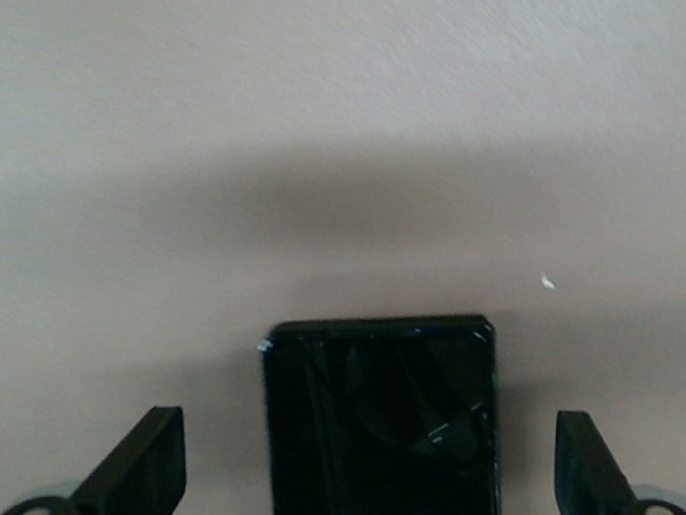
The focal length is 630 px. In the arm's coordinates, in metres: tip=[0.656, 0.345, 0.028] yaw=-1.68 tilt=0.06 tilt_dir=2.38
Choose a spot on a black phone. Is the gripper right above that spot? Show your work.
Black phone: pixel (379, 403)
Going straight down, the gripper lands at: (379, 383)
Error right in the image: about 0.000 m
Error up in the image: about -0.006 m
Image right, in the arm's axes = (cos(yaw), sin(yaw)) = (cos(-1.68), sin(-1.68)) = (-0.109, -0.994)
Image up, in the arm's axes = (-sin(yaw), cos(yaw)) = (0.994, -0.109)
Move = error right * image right + error up * image up = 0.000 * (-0.109, -0.994) + (-0.006) * (0.994, -0.109) = (-0.006, 0.001) m
Goal = tip + move = (0.656, 0.345) + (-0.006, 0.001) = (0.650, 0.346) m
Length of the move = sqrt((-0.006)^2 + 0.001^2) = 0.006 m
Lined up (within 0.02 m)? 0.006 < 0.02, so yes
